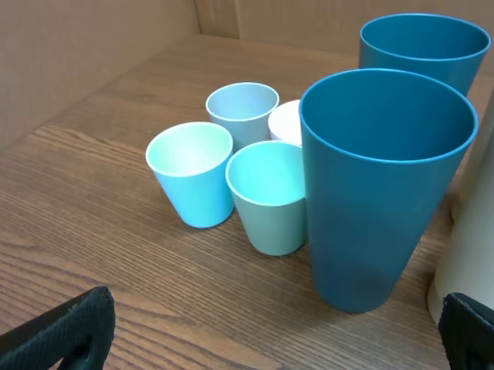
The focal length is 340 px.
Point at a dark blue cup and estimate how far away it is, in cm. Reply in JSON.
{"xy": [389, 122], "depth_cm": 22.3}
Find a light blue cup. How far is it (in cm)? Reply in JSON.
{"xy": [190, 149], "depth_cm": 33.1}
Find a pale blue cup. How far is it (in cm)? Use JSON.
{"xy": [241, 104], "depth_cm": 38.5}
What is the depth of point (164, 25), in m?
0.652
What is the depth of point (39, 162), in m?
0.426
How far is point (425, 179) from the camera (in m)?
0.155
